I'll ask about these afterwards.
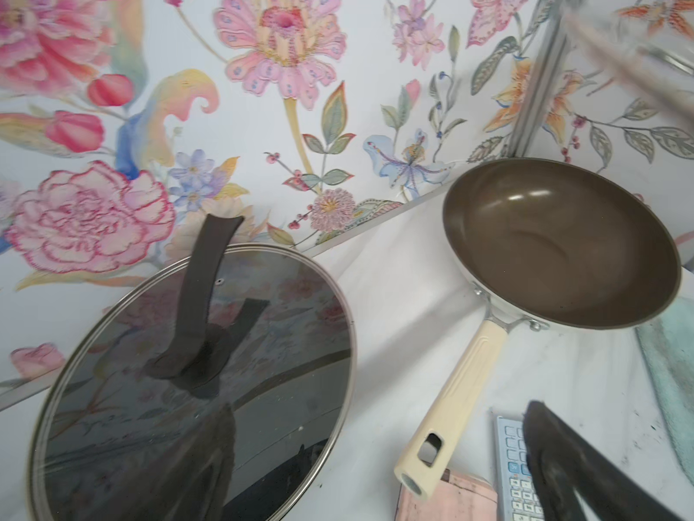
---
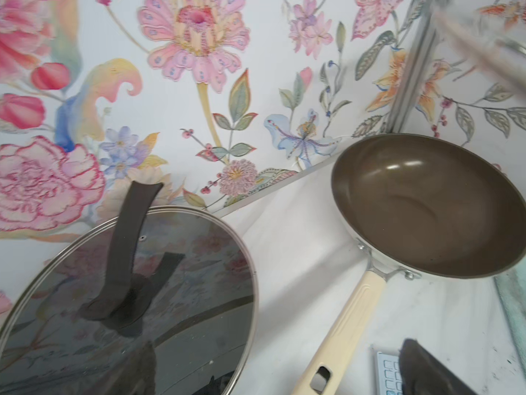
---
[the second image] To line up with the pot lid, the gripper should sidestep left.
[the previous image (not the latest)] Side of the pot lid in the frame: left.
